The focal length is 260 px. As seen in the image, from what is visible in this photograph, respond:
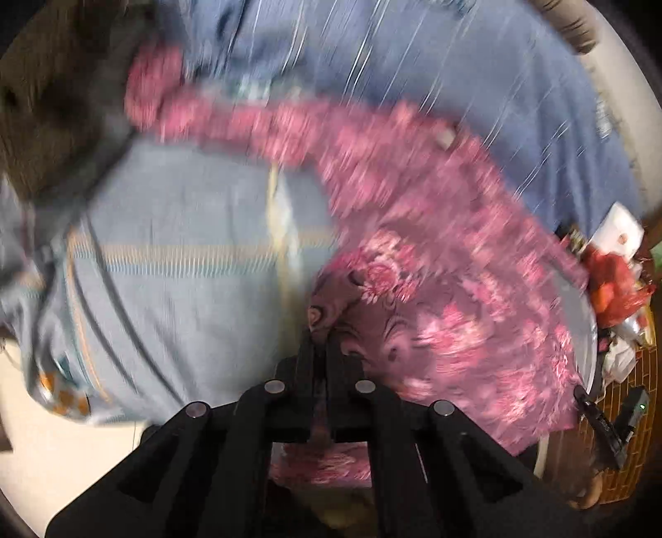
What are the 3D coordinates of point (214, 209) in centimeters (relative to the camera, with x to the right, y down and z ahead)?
(-9.7, -5.7, 21.6)

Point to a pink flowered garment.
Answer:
(435, 289)

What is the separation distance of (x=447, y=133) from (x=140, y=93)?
0.498m

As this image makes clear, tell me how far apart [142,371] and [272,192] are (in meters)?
0.195

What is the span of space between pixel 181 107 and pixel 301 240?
0.246 meters

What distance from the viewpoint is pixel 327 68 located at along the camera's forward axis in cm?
32.8

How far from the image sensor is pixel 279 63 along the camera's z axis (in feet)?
1.055

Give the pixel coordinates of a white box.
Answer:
(621, 231)

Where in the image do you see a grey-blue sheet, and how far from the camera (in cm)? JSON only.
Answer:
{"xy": [173, 265], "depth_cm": 18.9}

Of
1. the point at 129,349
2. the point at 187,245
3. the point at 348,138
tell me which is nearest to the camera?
the point at 129,349

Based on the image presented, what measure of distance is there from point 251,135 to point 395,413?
284 millimetres

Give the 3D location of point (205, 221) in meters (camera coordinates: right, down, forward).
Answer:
(-0.103, -0.044, 0.209)

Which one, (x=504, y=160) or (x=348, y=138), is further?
(x=504, y=160)

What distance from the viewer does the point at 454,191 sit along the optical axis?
30.6 cm

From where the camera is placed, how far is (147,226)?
194mm

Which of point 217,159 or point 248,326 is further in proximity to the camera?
point 217,159

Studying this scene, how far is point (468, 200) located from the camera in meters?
0.308

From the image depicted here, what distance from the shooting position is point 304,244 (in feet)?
0.694

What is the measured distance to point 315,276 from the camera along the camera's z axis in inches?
8.12

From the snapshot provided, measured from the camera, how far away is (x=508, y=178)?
1.419ft
